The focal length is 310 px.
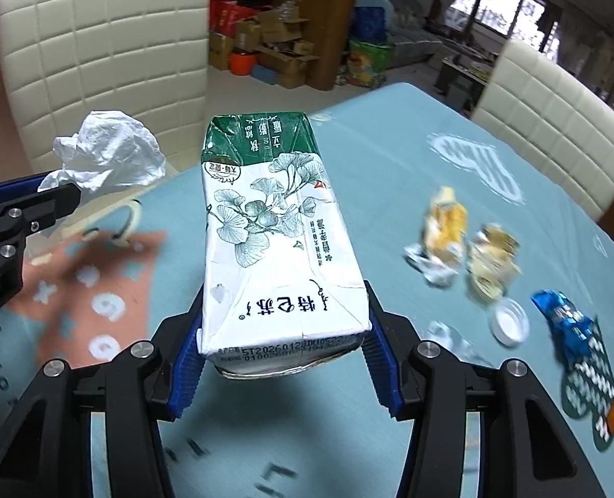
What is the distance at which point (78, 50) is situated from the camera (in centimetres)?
31.7

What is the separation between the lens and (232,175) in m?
0.117

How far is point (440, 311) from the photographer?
8.76 inches

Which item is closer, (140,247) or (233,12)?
(140,247)

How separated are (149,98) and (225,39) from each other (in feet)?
6.329

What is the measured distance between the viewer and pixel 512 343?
0.210 meters

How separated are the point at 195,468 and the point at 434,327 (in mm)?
182

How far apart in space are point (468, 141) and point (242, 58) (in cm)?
210.5

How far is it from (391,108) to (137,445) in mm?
484

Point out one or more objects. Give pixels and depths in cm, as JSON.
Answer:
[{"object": "white-and-green carton", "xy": [276, 235], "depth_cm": 10.6}]

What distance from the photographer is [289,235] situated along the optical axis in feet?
0.350

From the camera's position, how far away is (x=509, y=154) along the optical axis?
448 mm

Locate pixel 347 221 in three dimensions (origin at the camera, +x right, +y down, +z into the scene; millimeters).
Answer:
(34, -23, 259)

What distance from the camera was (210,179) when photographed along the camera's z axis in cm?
11.2

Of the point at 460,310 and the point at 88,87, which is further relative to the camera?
the point at 88,87

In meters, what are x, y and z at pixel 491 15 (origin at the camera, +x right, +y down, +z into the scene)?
(3.300, -3.831, 3.516)

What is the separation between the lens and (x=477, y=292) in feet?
0.792

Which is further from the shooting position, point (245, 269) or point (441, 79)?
point (441, 79)
